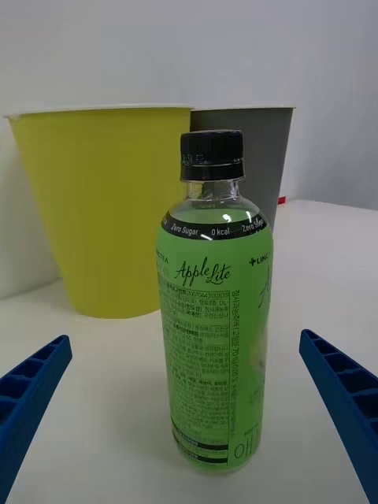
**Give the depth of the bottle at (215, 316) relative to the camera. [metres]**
0.151m.

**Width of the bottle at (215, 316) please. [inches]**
2.3in.

